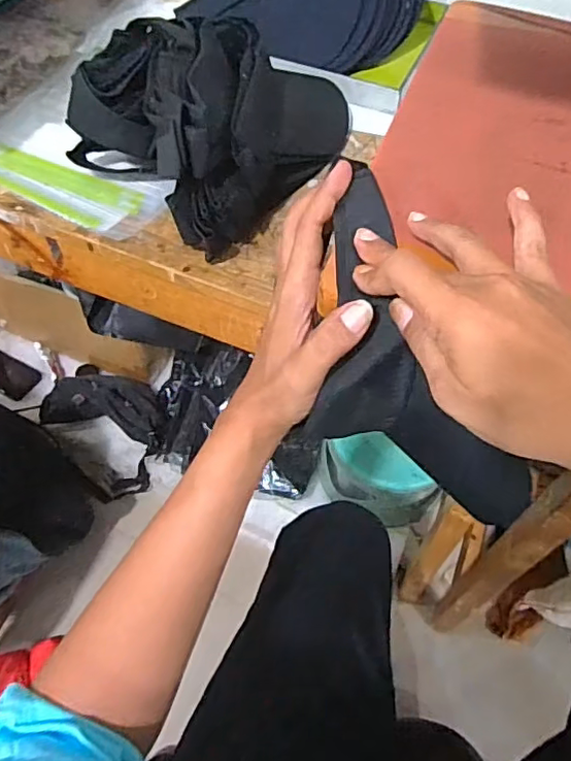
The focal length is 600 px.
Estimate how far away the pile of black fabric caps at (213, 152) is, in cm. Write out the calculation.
Edges: (112, 33), (311, 179)
Physical span ≈ 24.4 cm
Span in pixels = √((311 - 112)² + (179 - 33)²) = 247 px
Distance = focal length × physical span / span in pixels = 600 × 24.4 / 247 = 59.3 cm
